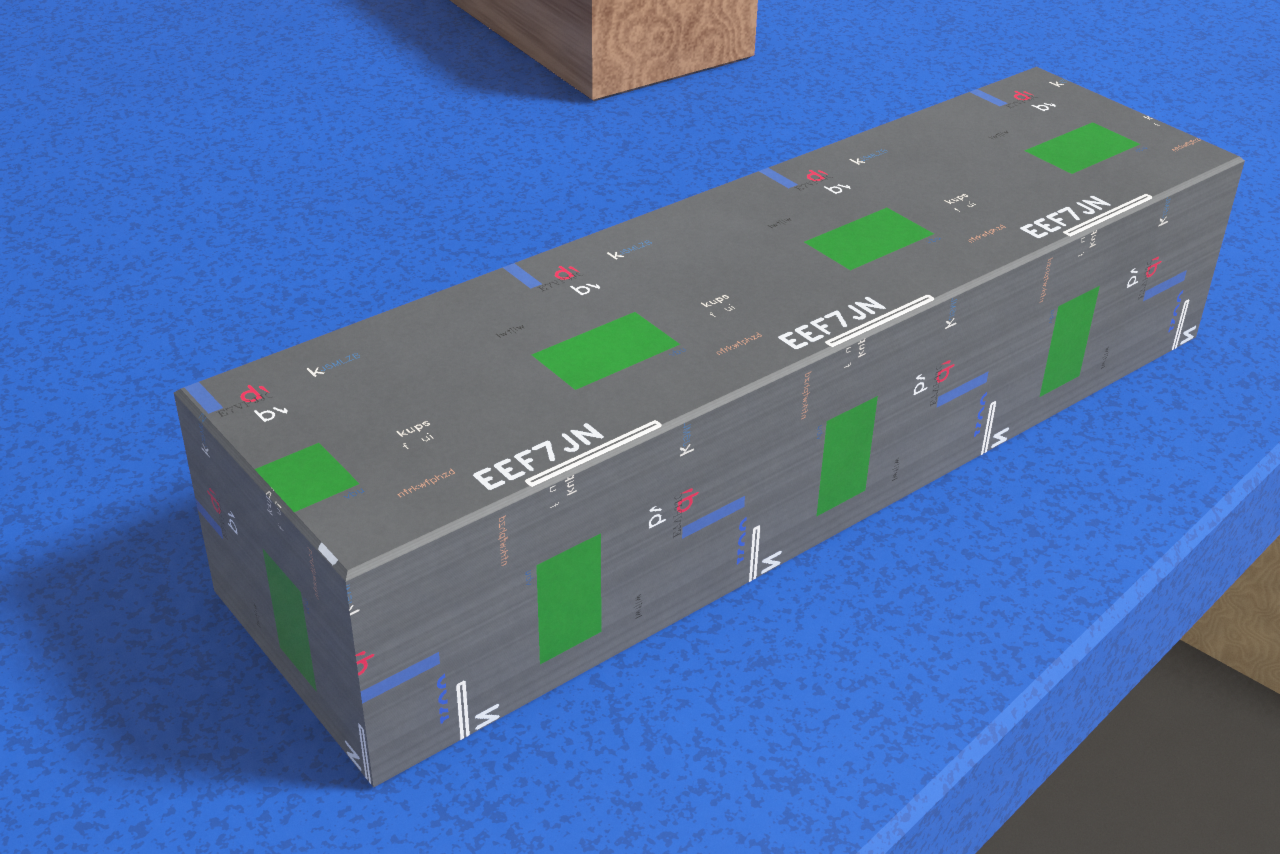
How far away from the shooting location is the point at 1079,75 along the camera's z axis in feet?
1.299

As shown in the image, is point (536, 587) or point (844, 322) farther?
point (844, 322)

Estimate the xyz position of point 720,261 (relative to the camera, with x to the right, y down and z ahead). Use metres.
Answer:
(0.013, -0.026, 0.246)

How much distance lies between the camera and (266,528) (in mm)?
206

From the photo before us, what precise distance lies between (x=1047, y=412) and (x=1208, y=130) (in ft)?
0.435

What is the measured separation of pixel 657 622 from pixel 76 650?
0.282 ft

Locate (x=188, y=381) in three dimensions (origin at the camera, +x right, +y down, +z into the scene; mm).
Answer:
(-82, -8, 285)

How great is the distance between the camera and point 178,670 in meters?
0.228

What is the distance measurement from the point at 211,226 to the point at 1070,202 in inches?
6.93

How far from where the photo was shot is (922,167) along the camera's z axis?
10.70 inches

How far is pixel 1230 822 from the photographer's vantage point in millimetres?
1156

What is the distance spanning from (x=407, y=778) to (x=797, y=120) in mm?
213

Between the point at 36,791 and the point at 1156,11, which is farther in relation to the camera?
the point at 1156,11

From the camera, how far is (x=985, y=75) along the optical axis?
0.395 metres

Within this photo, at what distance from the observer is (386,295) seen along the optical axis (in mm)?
309

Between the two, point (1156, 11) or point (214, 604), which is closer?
point (214, 604)

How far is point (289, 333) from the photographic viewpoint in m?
0.298

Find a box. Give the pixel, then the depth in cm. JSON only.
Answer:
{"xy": [684, 401], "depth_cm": 21.6}
